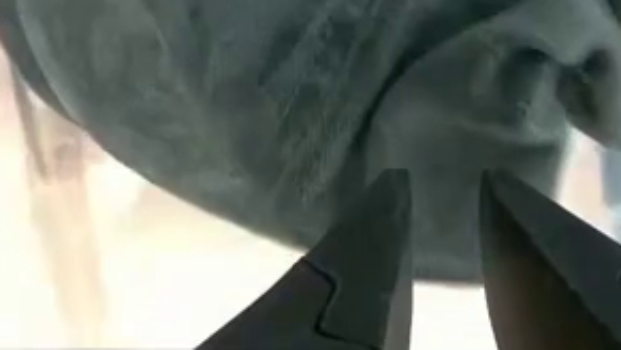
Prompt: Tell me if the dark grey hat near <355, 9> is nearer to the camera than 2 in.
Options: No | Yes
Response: No

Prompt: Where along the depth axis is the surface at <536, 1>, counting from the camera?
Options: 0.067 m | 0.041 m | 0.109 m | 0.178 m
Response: 0.109 m

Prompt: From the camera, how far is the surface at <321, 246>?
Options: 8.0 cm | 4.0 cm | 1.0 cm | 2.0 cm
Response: 8.0 cm

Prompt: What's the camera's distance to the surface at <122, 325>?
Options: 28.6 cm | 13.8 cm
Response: 28.6 cm

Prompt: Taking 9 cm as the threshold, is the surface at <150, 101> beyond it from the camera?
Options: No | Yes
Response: Yes

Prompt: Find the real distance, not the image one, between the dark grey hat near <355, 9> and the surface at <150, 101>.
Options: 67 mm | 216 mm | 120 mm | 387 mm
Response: 67 mm

